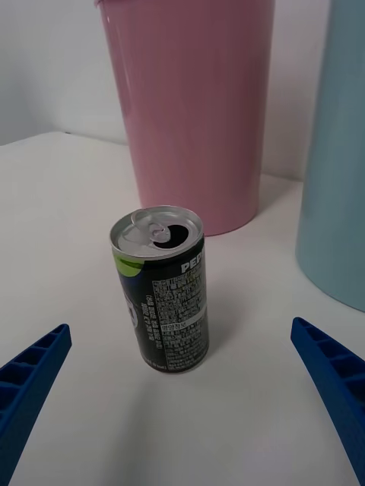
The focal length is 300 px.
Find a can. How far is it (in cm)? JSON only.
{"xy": [163, 299], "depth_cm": 16.1}
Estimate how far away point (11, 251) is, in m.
0.35
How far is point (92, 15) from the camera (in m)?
0.52
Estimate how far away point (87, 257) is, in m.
0.33
